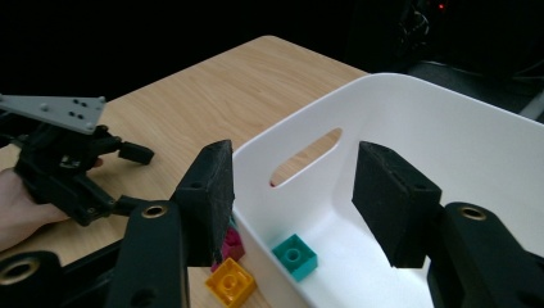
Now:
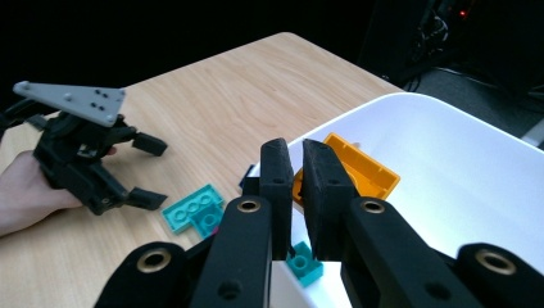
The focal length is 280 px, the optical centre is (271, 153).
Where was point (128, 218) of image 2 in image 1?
[118, 229]
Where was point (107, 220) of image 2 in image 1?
[96, 232]
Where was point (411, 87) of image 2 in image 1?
hidden
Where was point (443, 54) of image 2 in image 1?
[426, 48]
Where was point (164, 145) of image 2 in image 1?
[151, 153]
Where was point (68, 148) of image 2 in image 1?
[49, 159]
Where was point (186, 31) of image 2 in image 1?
[170, 44]
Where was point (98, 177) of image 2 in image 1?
[82, 188]
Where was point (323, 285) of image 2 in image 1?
[320, 277]
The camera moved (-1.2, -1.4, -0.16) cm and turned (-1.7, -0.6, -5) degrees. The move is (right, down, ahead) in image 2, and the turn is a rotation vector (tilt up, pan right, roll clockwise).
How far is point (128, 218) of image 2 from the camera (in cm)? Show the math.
Same point in image 1: (118, 229)
Lens distortion: small
With the camera's turn undone = (118, 229) rotated by (1.7, 0.6, 5) degrees = (117, 206)
Disparity in y = 206 − 218 = -12 px
Pixels from centre = 206 − 153 = 53 px
Depth = (focal length × move down − pixels from centre × move ahead) ÷ disparity = (280 × (-1.4) − 53 × (-0.16)) ÷ (-12) = (-392 − (-8.48)) ÷ (-12) = -383.52 ÷ (-12) = 32.0 cm
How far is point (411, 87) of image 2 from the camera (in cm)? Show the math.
Same point in image 1: hidden, so can't triangulate
Depth by eye ≈ 165.5 cm
